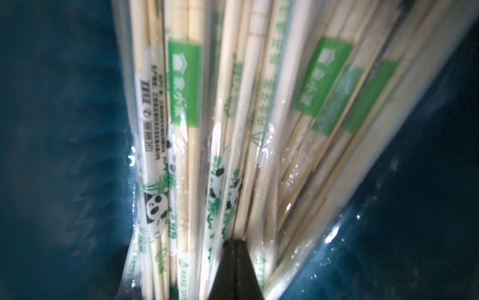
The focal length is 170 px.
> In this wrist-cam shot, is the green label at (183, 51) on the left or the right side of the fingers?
Left.
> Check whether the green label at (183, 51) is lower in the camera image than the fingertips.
No.
